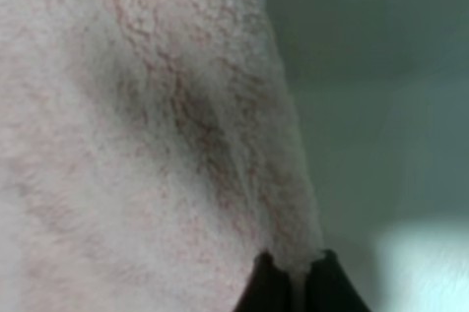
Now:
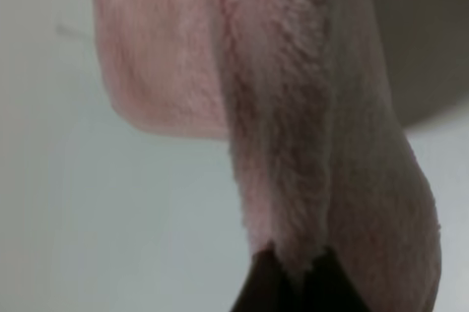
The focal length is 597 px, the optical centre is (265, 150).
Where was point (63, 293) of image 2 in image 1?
out of view
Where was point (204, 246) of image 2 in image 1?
out of view
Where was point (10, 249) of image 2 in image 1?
out of view
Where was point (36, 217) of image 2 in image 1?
out of view
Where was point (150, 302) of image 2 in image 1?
out of view
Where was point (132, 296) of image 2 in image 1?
out of view
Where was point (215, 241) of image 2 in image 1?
out of view
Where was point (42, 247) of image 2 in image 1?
out of view
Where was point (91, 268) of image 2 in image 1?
out of view
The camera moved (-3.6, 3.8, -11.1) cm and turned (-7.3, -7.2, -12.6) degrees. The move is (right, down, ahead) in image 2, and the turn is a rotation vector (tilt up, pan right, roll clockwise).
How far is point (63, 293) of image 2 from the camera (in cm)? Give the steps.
Same point in image 1: out of view, so can't triangulate
Depth by eye: about 45.3 cm
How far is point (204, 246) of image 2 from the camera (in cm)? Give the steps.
Same point in image 1: out of view, so can't triangulate
Depth by eye: about 35.4 cm
